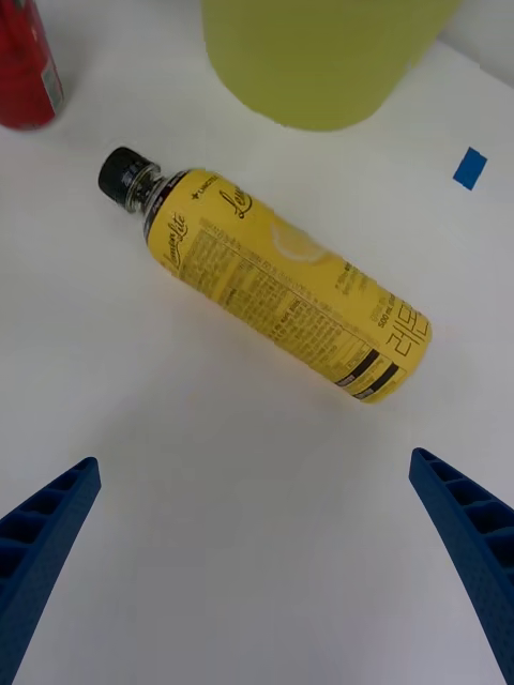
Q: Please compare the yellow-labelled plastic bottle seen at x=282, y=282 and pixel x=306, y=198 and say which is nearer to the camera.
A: Comparing the yellow-labelled plastic bottle seen at x=282, y=282 and pixel x=306, y=198, the smaller distance from the camera belongs to the yellow-labelled plastic bottle seen at x=282, y=282.
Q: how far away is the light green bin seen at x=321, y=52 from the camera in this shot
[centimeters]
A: The distance between the lens and the light green bin seen at x=321, y=52 is 24.7 centimeters.
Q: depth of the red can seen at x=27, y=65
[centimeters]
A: Seen from the camera, the red can seen at x=27, y=65 lies at a depth of 23.2 centimeters.
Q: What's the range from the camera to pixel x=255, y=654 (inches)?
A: The distance from the camera to pixel x=255, y=654 is 9.4 inches.
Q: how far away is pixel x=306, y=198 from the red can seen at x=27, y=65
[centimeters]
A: Straight-line distance, the red can seen at x=27, y=65 to pixel x=306, y=198: 18.7 centimeters.
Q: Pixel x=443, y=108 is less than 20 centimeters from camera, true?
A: no
